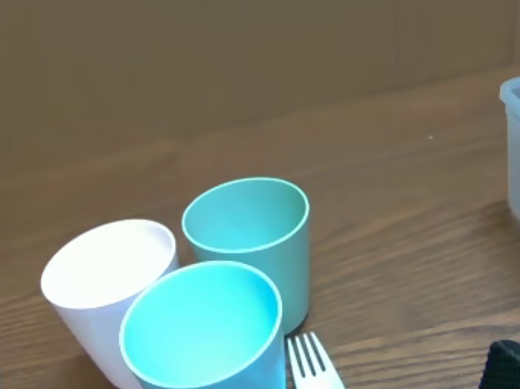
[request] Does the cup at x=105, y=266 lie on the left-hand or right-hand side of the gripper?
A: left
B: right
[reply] A: left
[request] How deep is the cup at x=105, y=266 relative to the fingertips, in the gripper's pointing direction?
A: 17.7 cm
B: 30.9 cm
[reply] A: 17.7 cm
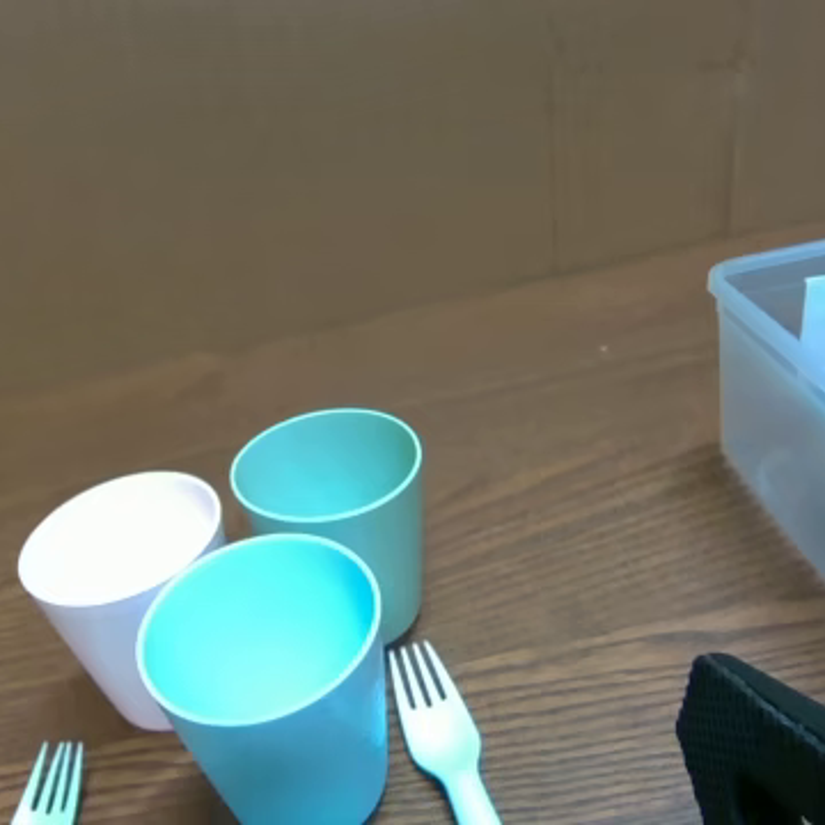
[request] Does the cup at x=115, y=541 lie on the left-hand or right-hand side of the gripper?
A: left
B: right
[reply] A: left
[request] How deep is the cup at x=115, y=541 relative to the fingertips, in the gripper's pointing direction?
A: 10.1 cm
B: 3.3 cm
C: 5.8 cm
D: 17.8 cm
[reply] D: 17.8 cm
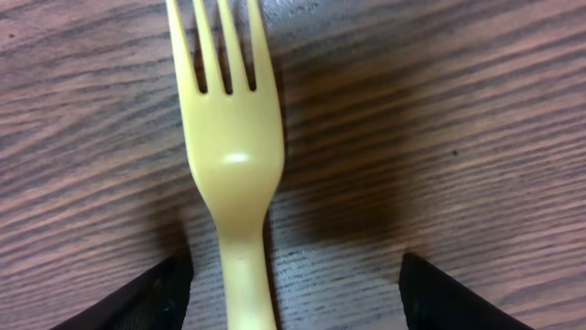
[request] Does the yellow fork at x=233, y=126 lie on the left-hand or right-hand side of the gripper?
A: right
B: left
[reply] B: left
